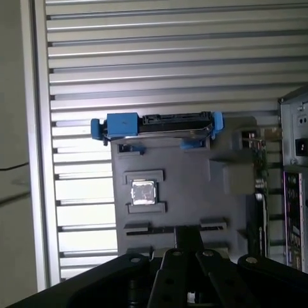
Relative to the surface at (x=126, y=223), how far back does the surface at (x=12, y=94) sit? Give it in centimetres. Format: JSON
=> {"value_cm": 82.7}
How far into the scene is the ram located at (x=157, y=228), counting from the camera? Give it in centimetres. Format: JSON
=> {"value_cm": 36.8}
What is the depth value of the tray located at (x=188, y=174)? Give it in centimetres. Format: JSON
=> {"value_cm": 36.9}
